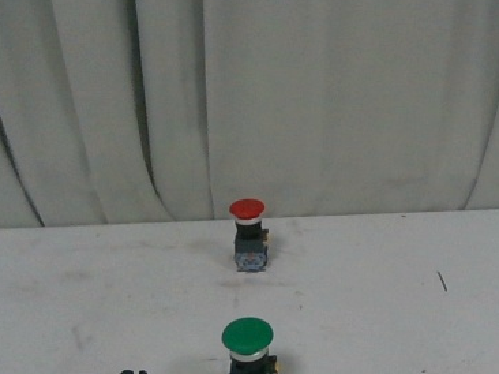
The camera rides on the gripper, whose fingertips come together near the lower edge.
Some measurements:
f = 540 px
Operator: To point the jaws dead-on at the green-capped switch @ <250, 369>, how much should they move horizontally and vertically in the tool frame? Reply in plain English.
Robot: Go 47 millimeters to the left and 225 millimeters down.
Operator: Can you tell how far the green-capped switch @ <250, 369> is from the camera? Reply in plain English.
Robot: Maybe 427 millimeters.
